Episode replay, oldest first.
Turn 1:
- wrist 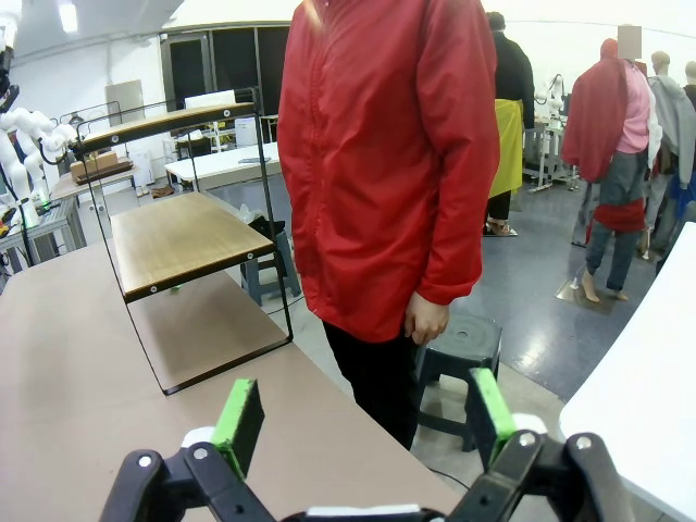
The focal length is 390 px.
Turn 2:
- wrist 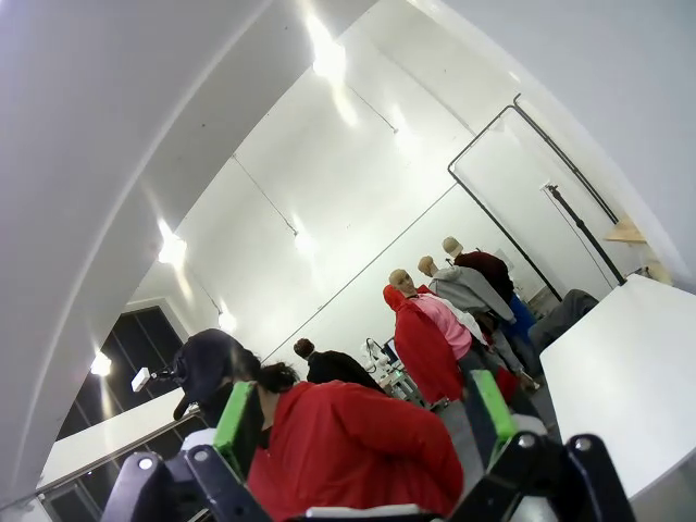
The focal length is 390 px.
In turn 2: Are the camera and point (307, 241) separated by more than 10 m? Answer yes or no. no
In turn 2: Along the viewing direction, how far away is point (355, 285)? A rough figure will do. The distance from the camera to point (355, 285) is 6.6 m.
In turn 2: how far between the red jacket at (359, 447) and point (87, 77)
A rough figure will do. The Euclidean distance from the red jacket at (359, 447) to point (87, 77) measures 1.5 m.
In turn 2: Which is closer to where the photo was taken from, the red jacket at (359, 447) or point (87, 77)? From the camera's viewpoint, the closer of the red jacket at (359, 447) and point (87, 77) is the red jacket at (359, 447).
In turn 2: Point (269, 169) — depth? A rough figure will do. The camera's distance to point (269, 169) comes out to 6.6 m.
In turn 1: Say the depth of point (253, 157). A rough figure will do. The z-distance from the camera to point (253, 157) is 2.1 m.
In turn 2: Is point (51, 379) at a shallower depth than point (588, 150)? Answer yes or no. no
